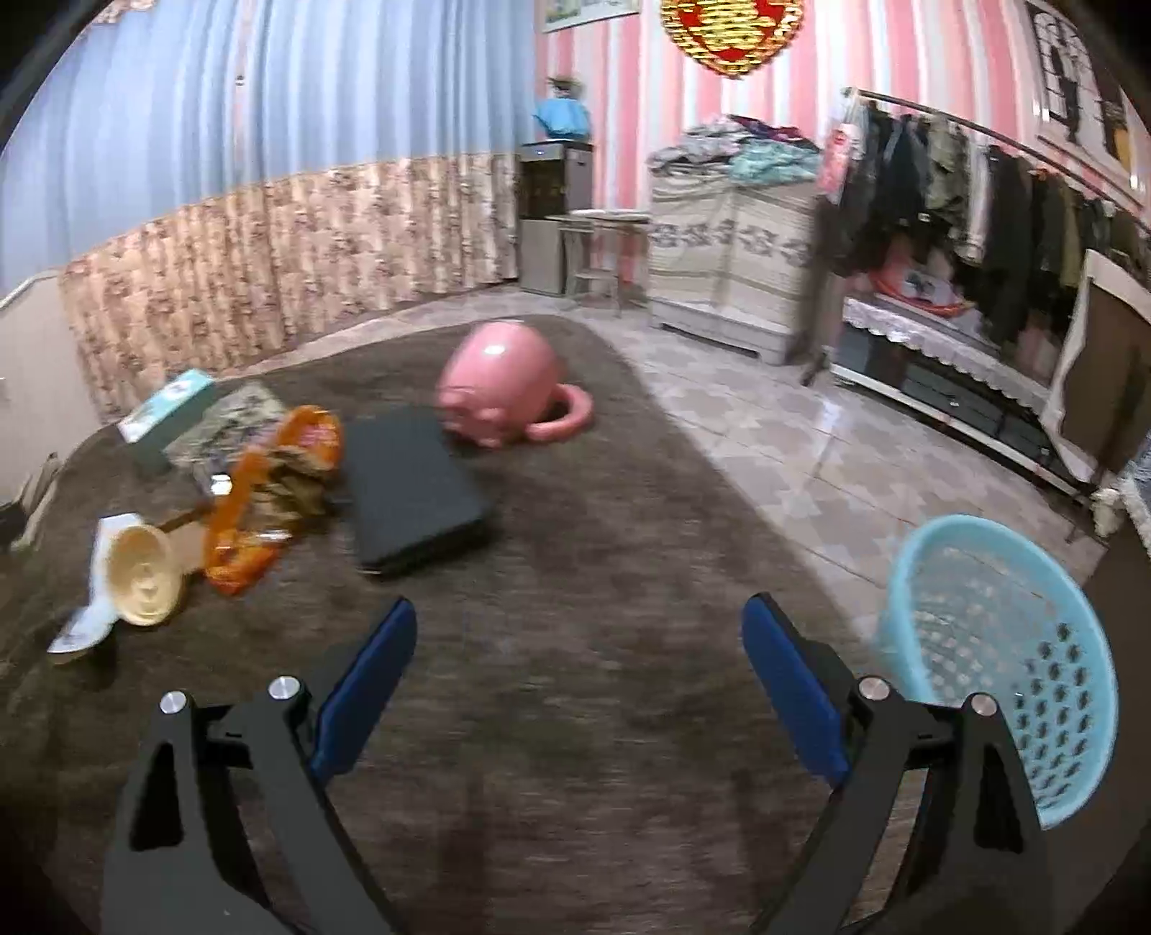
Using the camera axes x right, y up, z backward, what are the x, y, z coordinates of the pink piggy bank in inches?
(-2.0, 2.3, -11.2)
